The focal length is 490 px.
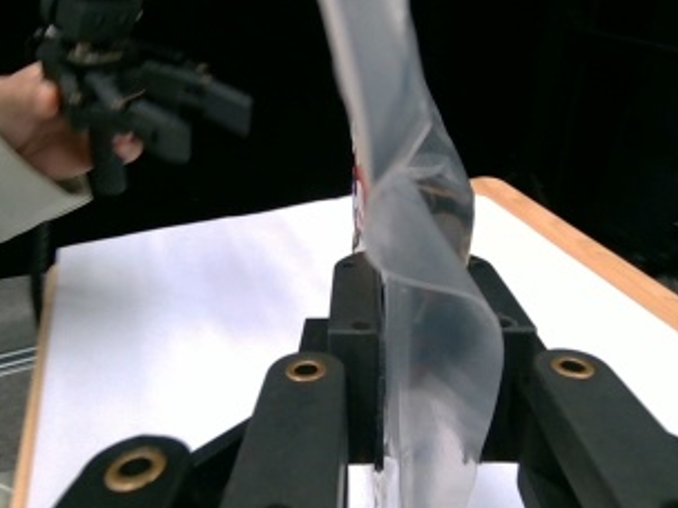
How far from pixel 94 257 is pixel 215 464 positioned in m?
0.51

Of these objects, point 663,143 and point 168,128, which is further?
point 663,143

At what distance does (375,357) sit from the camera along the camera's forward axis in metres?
0.08

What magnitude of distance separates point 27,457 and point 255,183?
103.3 cm

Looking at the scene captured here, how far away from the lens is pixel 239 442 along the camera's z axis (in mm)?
69

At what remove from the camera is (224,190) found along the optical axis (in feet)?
4.16

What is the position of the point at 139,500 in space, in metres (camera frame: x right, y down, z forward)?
(-0.021, 0.026, 0.051)

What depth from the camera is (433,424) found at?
76mm

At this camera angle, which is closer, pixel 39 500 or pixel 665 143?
pixel 39 500

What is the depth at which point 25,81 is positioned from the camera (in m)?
0.33

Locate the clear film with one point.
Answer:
(402,190)

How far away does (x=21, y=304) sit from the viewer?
145.0cm

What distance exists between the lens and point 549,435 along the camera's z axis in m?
0.06

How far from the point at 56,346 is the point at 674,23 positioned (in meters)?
1.55

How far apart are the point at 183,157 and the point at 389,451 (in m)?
0.26

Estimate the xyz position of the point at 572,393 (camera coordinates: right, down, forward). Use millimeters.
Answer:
(31, 19, 63)

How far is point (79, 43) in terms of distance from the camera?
0.33 m

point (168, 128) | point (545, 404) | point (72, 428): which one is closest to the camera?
point (545, 404)
